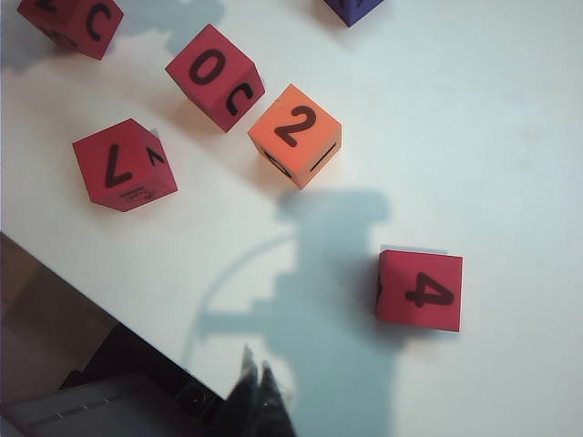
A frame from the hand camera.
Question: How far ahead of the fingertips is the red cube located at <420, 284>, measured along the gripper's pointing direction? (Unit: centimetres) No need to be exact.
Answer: About 15 centimetres

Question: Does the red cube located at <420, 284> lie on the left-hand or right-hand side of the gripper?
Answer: Right

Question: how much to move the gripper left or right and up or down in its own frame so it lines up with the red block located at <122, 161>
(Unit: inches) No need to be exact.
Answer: Left 5 inches, down 2 inches

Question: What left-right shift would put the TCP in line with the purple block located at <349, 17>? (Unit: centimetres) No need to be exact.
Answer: Right 5 centimetres

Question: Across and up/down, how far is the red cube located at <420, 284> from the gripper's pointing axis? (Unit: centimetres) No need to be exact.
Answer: Right 9 centimetres, down 10 centimetres

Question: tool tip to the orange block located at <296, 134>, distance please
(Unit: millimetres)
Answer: About 230 millimetres

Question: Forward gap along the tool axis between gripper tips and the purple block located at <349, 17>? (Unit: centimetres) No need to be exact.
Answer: About 33 centimetres

